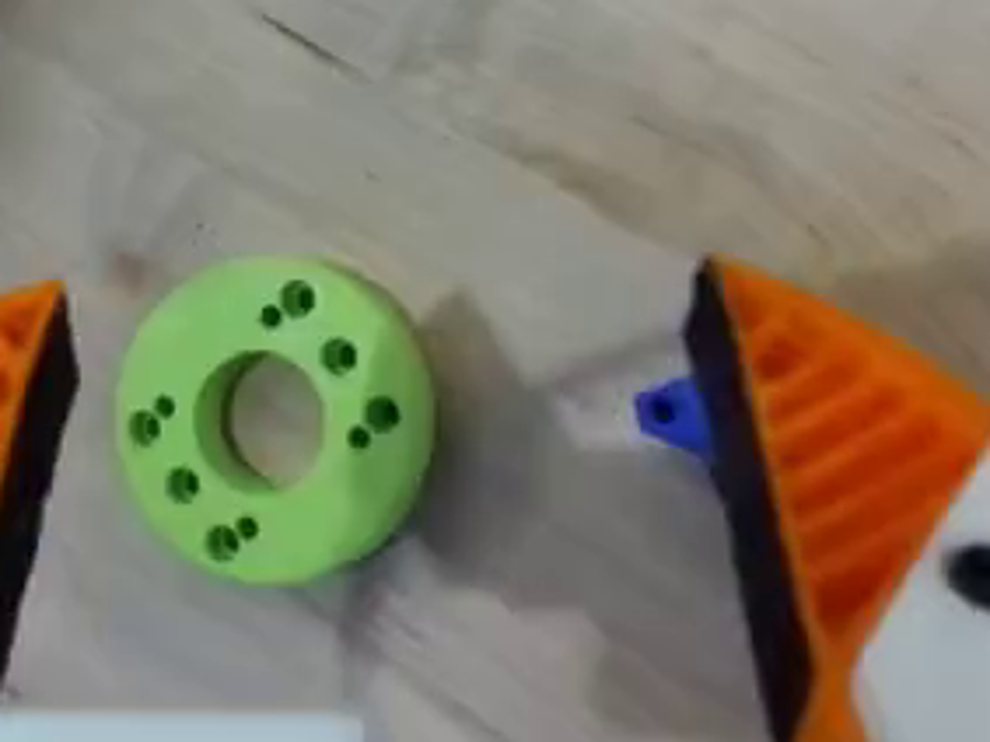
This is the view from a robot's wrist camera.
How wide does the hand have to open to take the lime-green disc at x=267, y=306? about 0.090 m
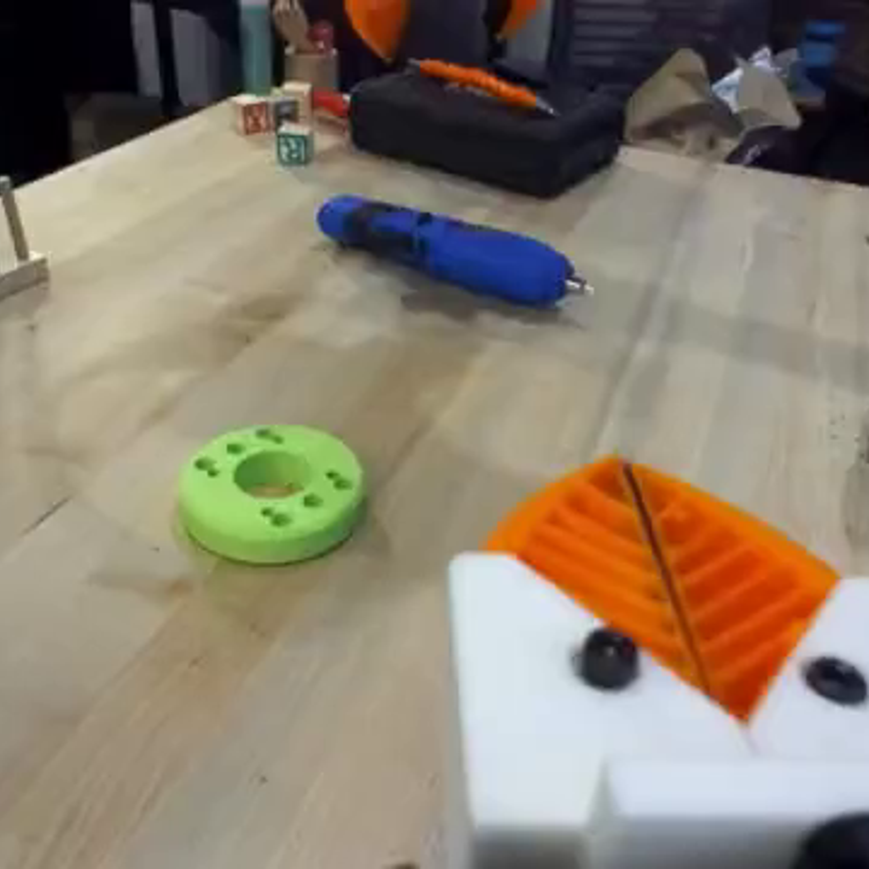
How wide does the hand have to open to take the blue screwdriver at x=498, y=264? about 0.042 m
